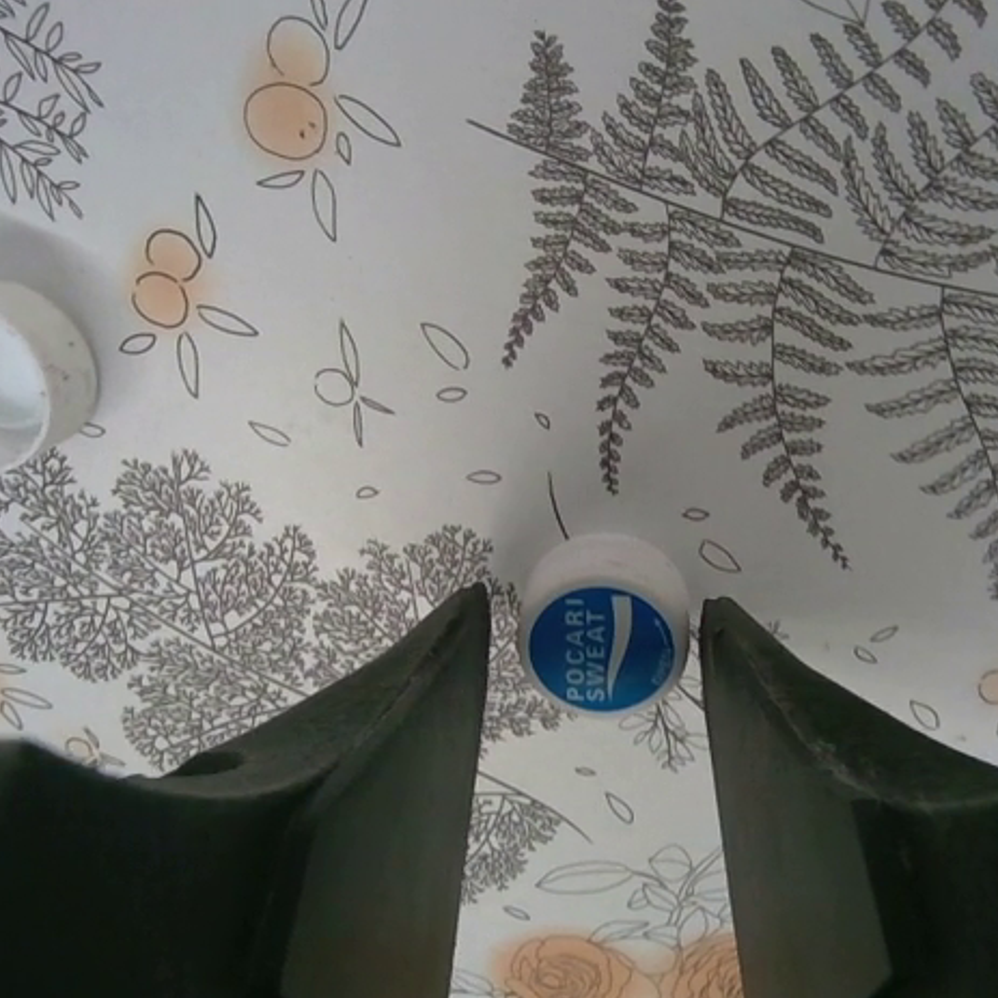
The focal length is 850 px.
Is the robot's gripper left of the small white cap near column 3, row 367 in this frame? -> No.
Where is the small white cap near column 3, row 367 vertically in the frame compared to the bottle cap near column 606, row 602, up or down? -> Up.
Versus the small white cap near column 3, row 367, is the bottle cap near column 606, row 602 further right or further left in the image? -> Right.
